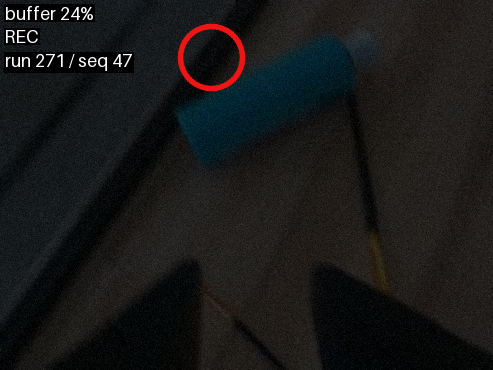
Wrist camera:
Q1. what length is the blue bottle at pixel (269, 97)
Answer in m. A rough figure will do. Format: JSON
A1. {"value_m": 0.16}

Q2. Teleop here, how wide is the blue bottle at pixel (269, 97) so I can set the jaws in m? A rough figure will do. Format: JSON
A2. {"value_m": 0.05}

